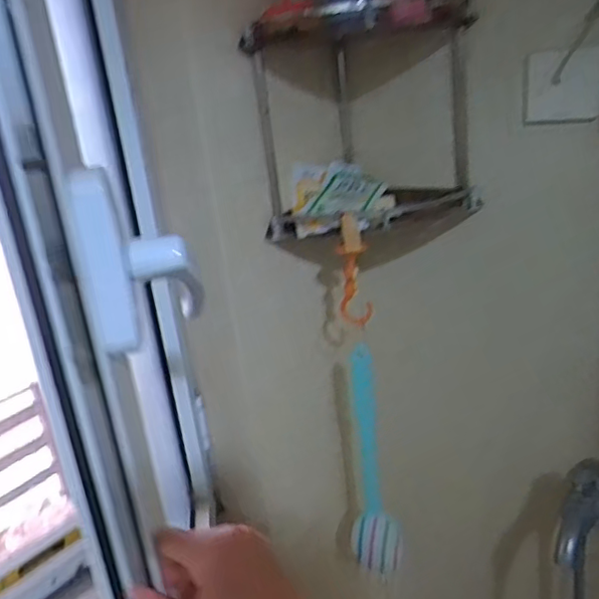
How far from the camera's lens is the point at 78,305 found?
36.7 cm

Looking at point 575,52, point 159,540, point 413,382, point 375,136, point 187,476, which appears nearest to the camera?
point 159,540

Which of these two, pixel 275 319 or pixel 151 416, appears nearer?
pixel 151 416

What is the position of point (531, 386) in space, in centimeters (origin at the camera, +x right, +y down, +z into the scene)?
(35.5, 13.3, 91.6)

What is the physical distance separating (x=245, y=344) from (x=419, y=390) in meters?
0.388

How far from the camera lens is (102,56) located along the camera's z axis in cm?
70.3

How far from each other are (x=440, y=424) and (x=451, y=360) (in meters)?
0.152

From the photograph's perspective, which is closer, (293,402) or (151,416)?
(151,416)

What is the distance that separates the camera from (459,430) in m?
1.071

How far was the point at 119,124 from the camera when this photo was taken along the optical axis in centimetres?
72.9

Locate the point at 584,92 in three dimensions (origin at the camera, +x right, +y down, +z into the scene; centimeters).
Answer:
(36.6, -26.5, 76.7)

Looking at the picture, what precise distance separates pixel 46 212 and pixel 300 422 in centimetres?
71.3

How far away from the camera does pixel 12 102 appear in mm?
336

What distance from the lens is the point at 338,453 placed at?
1077mm

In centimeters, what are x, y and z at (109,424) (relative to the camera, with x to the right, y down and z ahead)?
(-12.5, 8.2, 39.3)

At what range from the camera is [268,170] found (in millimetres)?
844

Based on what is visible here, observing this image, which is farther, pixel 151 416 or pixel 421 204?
pixel 421 204

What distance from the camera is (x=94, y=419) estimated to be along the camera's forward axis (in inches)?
15.70

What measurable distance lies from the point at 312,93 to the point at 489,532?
0.833 m

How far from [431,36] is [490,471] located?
0.727m

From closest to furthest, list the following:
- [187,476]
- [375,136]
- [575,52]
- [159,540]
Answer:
[159,540], [575,52], [187,476], [375,136]

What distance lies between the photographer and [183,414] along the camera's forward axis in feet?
2.825

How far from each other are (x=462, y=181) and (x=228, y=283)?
38.5 centimetres
